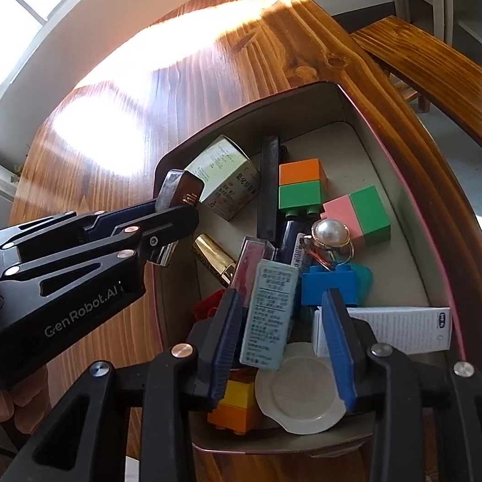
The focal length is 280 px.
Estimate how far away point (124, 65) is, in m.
0.526
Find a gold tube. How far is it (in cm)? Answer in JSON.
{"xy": [215, 258], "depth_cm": 21.6}
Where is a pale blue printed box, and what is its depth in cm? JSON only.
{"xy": [270, 315], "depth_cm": 15.2}
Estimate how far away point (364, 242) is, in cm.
18.3
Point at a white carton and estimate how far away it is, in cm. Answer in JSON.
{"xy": [396, 327], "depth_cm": 12.6}
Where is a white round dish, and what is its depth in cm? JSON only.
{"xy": [300, 394], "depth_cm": 15.9}
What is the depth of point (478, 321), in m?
0.153
